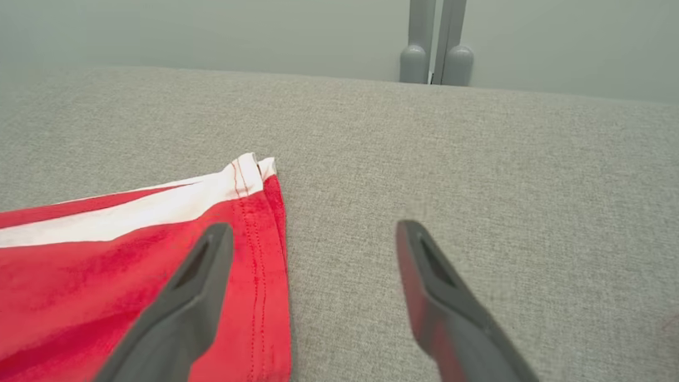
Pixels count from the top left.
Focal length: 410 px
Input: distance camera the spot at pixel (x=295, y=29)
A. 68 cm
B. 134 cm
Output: A
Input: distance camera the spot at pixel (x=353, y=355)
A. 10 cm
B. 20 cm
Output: B
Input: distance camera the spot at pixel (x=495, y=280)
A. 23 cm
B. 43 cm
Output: A
